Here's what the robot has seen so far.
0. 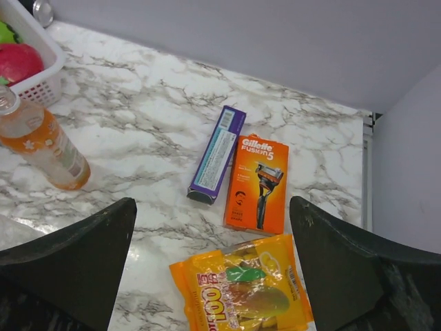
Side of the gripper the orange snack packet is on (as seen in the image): right
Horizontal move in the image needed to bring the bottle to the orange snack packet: right.
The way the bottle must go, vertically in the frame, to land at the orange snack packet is down.
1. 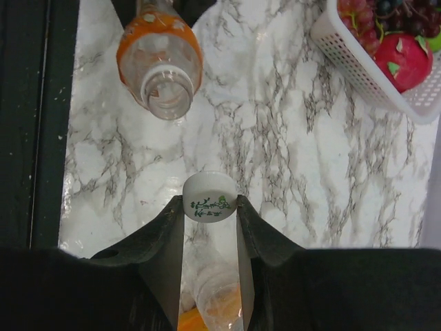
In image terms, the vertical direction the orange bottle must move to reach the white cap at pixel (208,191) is down.
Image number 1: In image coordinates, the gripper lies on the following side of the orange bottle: right.
